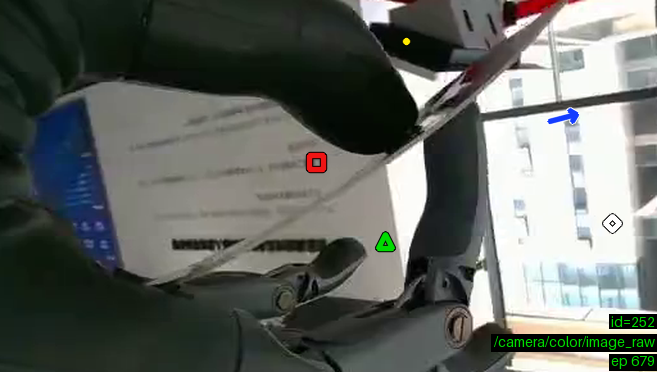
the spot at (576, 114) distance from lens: 361 cm.
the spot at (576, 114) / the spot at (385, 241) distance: 161 cm.
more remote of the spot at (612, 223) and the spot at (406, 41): The spot at (612, 223).
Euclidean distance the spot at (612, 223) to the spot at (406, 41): 301 cm.
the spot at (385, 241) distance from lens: 333 cm.
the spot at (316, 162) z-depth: 353 cm.
